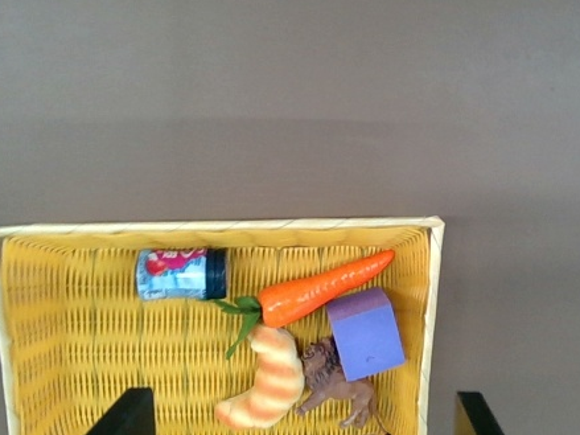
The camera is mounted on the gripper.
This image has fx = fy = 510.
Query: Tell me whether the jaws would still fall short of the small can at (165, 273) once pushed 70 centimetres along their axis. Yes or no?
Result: no
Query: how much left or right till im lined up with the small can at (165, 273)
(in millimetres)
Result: Measured sideways from the fingers, the position of the small can at (165, 273) is 146 millimetres to the left.
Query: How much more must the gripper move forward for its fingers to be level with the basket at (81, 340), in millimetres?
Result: The gripper's remaining advance to be level with the basket at (81, 340) is 335 millimetres.
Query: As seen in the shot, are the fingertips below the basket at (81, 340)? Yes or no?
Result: Yes.
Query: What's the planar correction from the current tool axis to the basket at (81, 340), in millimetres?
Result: Aligning the claw with the basket at (81, 340) in the end effector's frame takes 248 millimetres to the left and 103 millimetres down.
